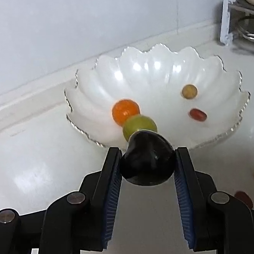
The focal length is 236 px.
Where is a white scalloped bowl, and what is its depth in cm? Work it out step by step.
Position in the image: (231, 82)
Endpoints: (64, 96), (250, 97)
Size in the image = sqrt((250 - 64)**2 + (97 - 96)**2) = 186 px
Real size ~ 28.1 cm
Depth = focal length * real size / size in the image = 236 * 28.1 / 186 = 35.7 cm
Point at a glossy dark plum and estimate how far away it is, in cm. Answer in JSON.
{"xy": [147, 159], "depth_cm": 10.9}
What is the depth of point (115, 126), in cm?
37.6
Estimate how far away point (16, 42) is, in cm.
35.7
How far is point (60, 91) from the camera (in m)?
0.440
